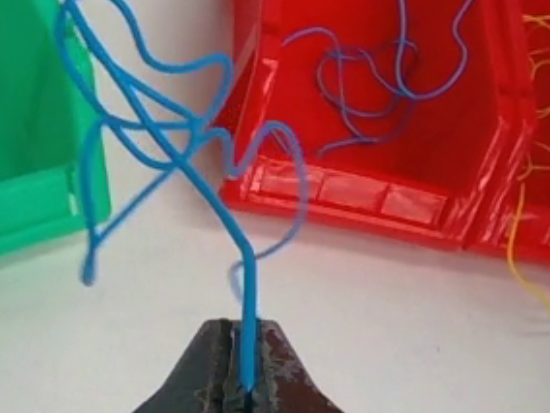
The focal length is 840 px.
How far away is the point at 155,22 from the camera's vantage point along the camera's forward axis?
431 millimetres

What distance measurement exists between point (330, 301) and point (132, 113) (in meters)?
0.129

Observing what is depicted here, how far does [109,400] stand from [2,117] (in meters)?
0.132

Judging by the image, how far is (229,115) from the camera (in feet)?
1.241

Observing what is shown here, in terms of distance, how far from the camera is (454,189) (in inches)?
15.39

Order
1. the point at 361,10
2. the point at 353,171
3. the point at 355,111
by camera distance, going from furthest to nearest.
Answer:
the point at 361,10 > the point at 355,111 > the point at 353,171

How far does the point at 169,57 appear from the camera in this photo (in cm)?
42.4

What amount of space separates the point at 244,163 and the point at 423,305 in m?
0.120

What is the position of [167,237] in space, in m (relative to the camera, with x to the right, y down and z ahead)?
(-0.048, 0.014, 0.377)

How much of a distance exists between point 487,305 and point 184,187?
16.2 centimetres

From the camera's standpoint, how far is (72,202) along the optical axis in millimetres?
327

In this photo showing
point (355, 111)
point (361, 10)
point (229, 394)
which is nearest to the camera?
point (229, 394)

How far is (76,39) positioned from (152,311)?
0.118 meters

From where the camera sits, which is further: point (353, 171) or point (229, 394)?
point (353, 171)

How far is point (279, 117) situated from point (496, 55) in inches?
4.28

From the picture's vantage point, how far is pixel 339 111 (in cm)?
44.1

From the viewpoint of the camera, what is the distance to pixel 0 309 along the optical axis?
1.102 feet

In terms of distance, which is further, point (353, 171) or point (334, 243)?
point (334, 243)

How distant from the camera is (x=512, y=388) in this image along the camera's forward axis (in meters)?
0.404

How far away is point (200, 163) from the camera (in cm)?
40.1

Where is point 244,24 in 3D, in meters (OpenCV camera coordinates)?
(-0.015, -0.087, 0.407)

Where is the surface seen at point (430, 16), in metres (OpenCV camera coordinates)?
(0.082, -0.100, 0.451)

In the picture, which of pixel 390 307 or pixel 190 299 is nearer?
pixel 190 299
